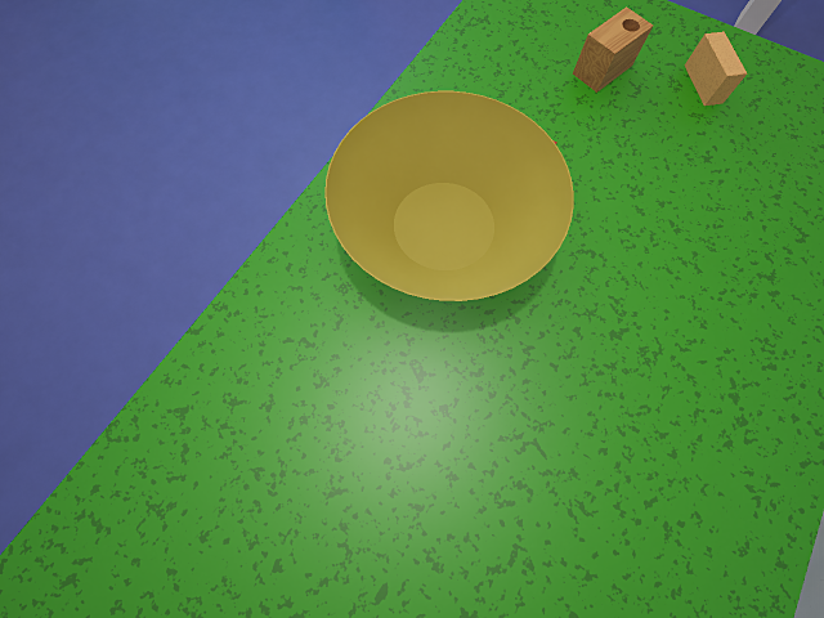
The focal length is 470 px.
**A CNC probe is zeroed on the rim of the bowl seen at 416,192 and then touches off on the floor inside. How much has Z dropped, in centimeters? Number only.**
6.9

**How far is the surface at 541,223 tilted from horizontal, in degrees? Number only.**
49

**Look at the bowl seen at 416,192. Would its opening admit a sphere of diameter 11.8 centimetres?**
yep

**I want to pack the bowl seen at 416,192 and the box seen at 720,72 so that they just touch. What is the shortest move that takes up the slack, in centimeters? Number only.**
24.3

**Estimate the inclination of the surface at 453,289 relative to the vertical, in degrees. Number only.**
42

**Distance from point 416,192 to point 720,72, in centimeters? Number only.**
37.1

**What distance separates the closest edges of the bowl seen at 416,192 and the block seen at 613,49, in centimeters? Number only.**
15.2

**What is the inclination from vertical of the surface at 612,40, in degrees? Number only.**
89

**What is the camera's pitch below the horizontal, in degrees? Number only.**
69

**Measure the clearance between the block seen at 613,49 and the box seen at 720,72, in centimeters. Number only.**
6.5

